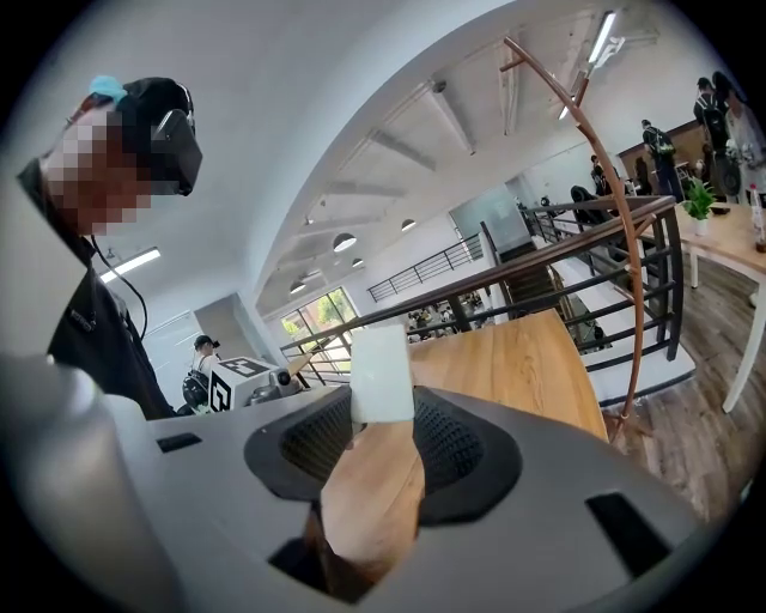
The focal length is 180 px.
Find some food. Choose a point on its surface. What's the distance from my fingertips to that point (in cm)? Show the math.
Where the fingertips would meet: at (371, 384), depth: about 10.7 cm
Food: at (383, 375), depth: about 10.7 cm
Ahead = object depth - fingertip depth = 10.7 - 10.7 = 0.0 cm
Right of the fingertips: about 0.7 cm
Down from the fingertips: about -0.6 cm
Distance = sqrt(ahead^2 + right^2 + down^2) = sqrt(0.0^2 + 0.7^2 + (-0.6)^2) = 0.9 cm
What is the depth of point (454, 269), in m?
5.545
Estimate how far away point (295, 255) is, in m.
4.690
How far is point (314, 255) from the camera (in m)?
5.408
